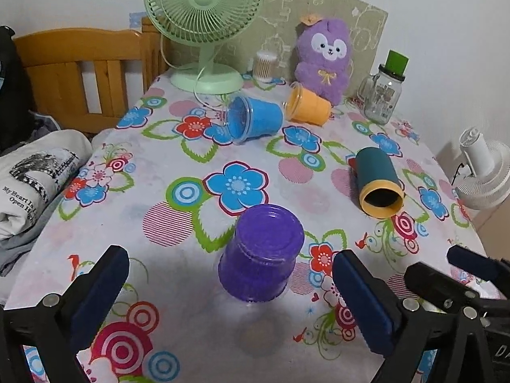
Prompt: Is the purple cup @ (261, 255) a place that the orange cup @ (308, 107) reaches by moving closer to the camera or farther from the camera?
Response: closer

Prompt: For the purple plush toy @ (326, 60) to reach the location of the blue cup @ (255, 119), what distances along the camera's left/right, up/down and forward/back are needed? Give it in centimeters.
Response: left by 18.8 cm, then down by 18.5 cm, then back by 14.4 cm

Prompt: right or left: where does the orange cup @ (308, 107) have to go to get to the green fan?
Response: left

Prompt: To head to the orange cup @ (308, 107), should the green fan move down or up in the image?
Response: down

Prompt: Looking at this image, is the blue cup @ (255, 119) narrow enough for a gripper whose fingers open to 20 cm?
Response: yes

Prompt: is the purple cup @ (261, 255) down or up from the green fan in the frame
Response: down

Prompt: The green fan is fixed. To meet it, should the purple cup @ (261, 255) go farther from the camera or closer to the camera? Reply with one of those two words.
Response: farther

